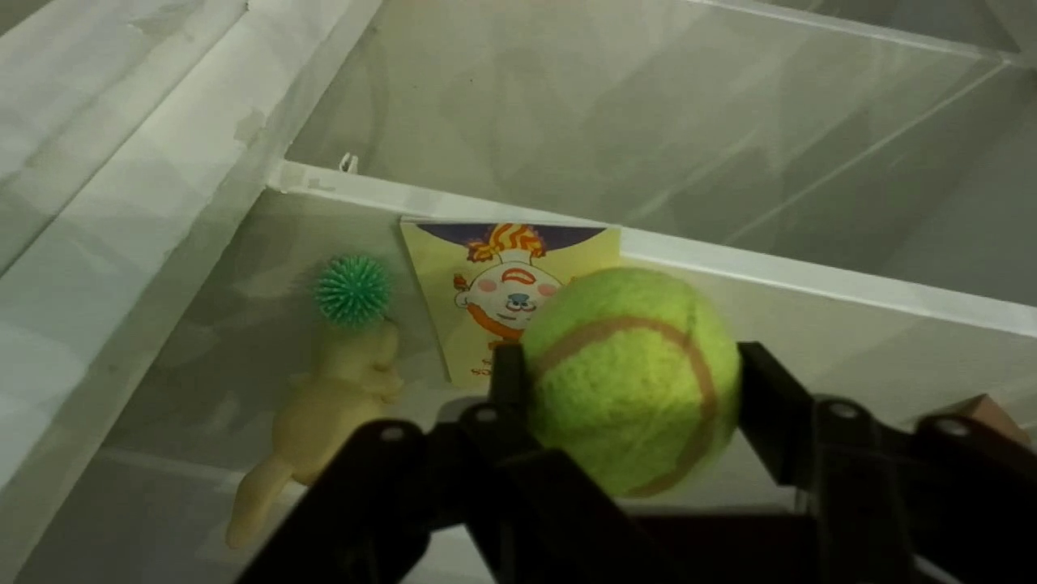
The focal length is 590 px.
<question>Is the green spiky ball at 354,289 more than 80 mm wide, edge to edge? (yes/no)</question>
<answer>No.</answer>
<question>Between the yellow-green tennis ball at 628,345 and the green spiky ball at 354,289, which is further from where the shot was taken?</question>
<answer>My answer is the green spiky ball.</answer>
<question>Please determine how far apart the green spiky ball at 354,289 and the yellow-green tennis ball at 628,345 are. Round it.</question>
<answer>roughly 7 in</answer>
